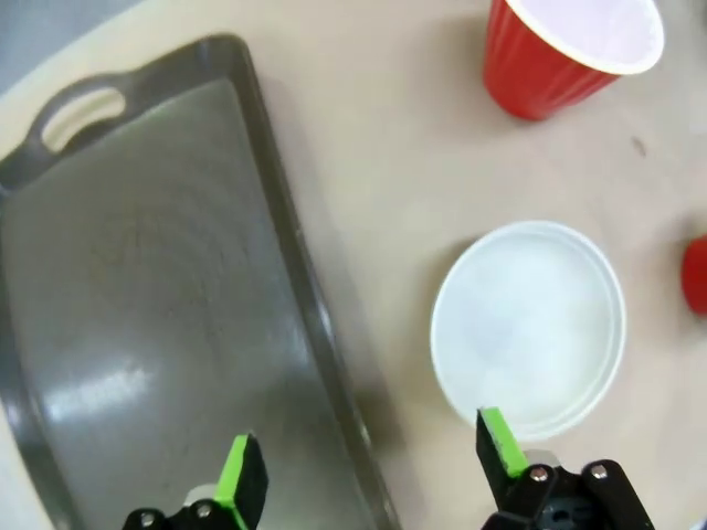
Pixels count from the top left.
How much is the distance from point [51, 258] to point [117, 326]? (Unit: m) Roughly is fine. It's about 0.07 meters.
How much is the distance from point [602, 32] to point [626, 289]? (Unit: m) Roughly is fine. It's about 0.20 meters.
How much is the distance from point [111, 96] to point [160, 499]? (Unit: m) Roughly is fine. It's about 0.29 meters.
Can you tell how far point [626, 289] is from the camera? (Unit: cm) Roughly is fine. Around 26 centimeters.
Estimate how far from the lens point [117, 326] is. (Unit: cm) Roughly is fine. The camera is 23 centimeters from point [117, 326].
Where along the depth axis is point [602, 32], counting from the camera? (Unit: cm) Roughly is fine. Maybe 14 centimeters.
